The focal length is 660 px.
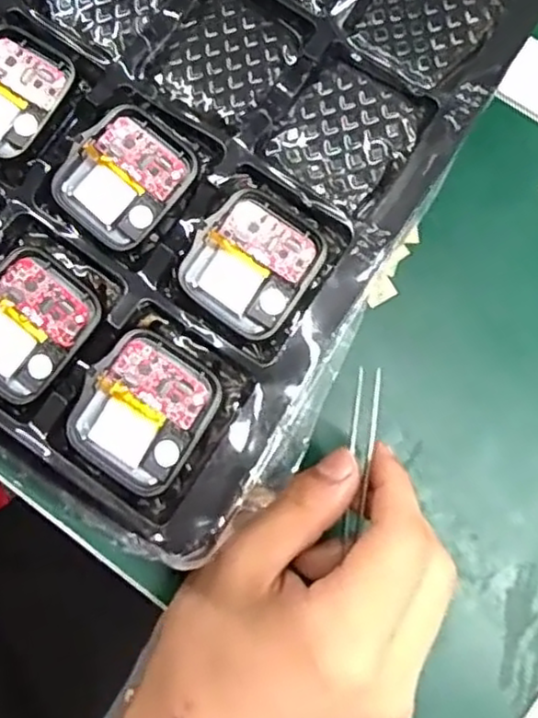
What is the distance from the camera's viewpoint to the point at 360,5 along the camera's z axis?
22.6 cm

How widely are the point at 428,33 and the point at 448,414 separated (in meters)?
0.18

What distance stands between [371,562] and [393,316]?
0.399ft

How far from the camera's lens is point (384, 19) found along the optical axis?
0.23m

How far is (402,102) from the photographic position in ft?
0.75

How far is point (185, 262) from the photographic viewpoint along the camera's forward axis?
0.689 ft

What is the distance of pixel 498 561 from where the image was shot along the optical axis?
341 mm

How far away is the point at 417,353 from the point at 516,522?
0.08m

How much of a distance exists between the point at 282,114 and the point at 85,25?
0.258ft

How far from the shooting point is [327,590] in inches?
10.10

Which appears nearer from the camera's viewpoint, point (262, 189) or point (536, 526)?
point (262, 189)

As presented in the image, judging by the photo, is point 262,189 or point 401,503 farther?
point 401,503

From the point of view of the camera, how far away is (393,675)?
25.8cm

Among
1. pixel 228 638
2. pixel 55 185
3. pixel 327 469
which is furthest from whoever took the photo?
pixel 327 469

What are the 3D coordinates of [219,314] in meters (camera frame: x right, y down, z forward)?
(-0.017, -0.016, 0.215)

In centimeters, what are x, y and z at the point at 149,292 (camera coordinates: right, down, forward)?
(-3.9, -2.3, 20.8)

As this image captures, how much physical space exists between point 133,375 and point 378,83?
131 mm

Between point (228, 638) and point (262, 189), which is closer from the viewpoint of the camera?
point (262, 189)

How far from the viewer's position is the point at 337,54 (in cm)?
22.2

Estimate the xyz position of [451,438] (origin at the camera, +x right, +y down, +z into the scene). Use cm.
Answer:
(7.9, 3.0, 33.9)

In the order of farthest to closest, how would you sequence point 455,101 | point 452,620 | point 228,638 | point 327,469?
point 452,620 → point 327,469 → point 228,638 → point 455,101

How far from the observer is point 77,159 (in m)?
0.20

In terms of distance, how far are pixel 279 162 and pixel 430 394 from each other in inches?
6.16
